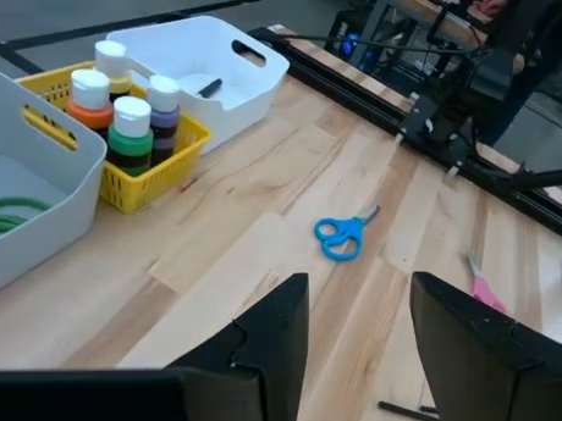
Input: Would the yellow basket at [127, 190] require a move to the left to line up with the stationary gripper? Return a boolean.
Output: false
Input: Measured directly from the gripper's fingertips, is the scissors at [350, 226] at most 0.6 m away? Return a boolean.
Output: true
